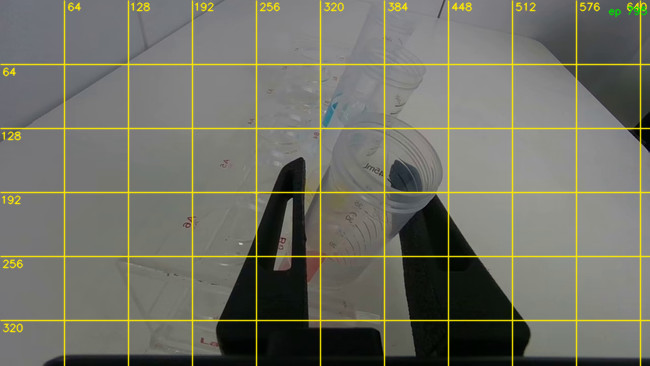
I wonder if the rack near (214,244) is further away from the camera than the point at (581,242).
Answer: no
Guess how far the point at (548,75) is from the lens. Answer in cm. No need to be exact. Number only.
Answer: 53
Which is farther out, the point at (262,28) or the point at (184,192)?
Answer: point at (262,28)
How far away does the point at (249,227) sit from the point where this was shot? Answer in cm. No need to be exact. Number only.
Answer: 22
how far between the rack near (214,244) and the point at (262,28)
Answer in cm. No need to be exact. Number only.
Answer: 39
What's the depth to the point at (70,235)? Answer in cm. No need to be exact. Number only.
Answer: 20
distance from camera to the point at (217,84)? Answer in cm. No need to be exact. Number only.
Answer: 35
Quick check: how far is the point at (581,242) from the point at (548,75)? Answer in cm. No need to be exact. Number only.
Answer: 38
